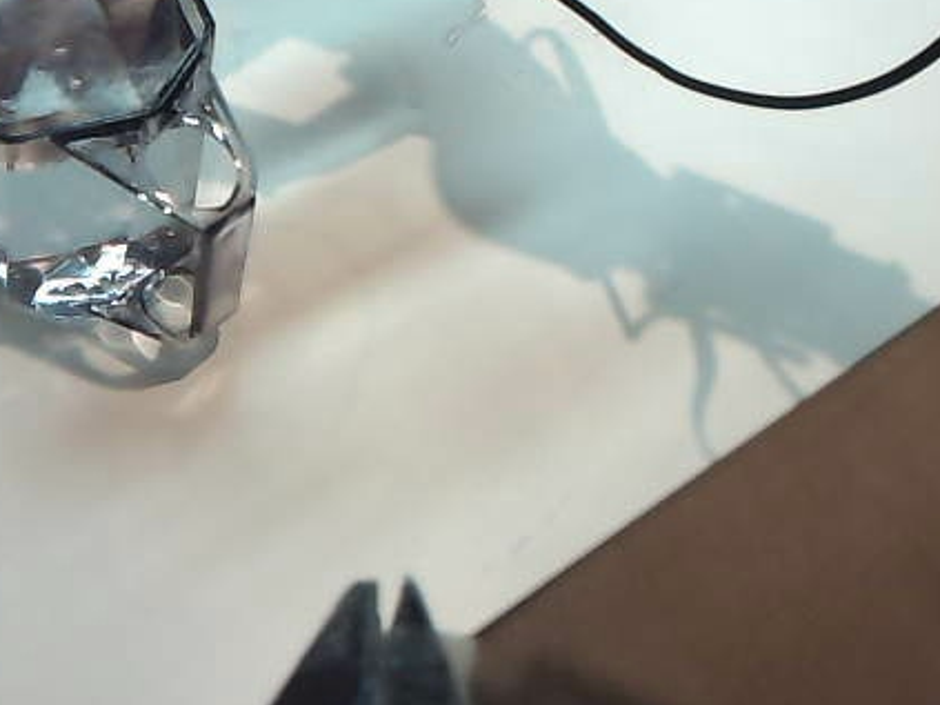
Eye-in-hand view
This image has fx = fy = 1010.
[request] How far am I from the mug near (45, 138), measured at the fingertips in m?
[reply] 0.166
